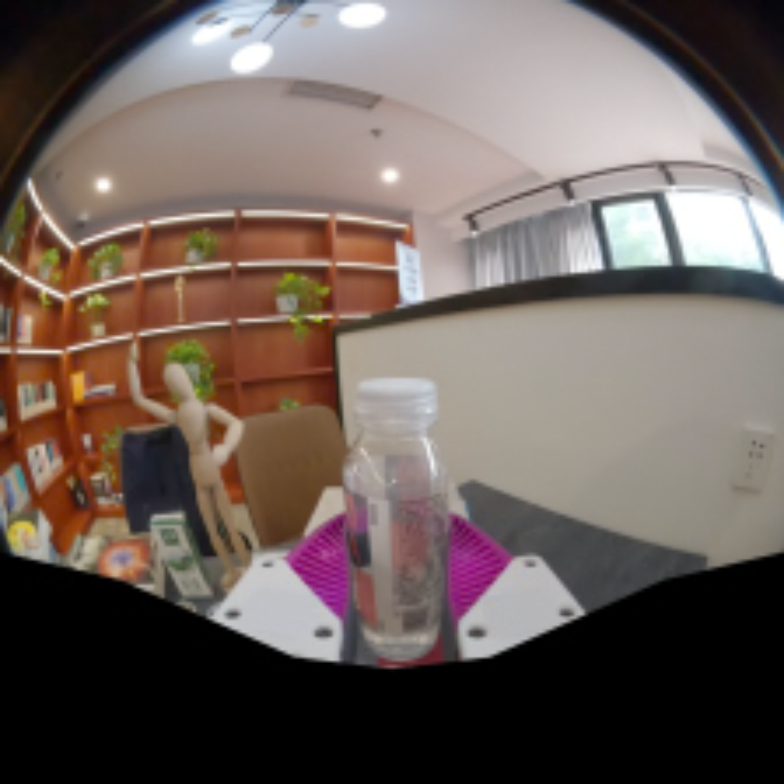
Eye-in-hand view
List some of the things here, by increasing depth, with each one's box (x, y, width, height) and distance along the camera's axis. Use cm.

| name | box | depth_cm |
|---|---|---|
| green and white box | [150, 511, 64, 87] | 27.7 |
| wooden mannequin figure | [126, 343, 126, 249] | 28.4 |
| brown chair | [238, 406, 108, 140] | 93.7 |
| green potted plant | [186, 228, 31, 38] | 171.4 |
| green potted plant | [164, 340, 50, 59] | 174.2 |
| gray curtain | [469, 203, 133, 84] | 196.2 |
| green potted plant | [276, 273, 53, 67] | 210.8 |

